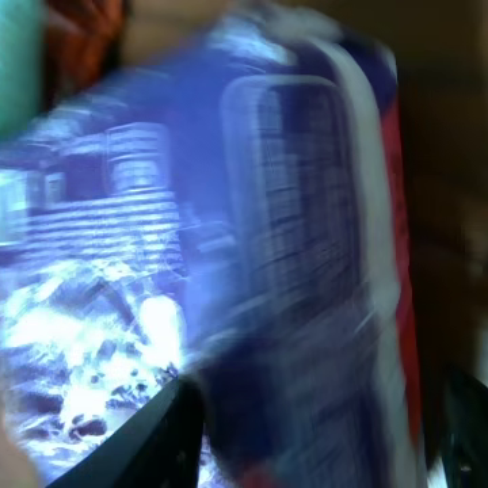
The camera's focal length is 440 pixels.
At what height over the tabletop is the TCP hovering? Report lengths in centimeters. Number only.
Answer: 3.5
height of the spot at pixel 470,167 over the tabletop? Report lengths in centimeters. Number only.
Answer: 0.0
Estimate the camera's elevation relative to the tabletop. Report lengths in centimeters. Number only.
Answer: 10.5
